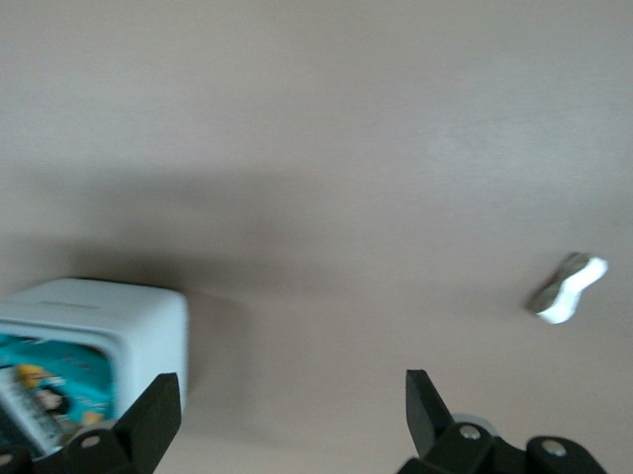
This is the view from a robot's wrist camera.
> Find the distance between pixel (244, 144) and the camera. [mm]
Roughly 349 millimeters.
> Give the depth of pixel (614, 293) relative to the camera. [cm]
Roughly 35.1 centimeters.
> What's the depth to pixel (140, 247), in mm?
375 millimeters.
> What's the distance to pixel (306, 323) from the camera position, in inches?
It's 14.9 inches away.
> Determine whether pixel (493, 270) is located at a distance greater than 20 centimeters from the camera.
Yes.
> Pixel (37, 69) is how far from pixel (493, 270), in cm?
Approximately 46.1 centimeters.
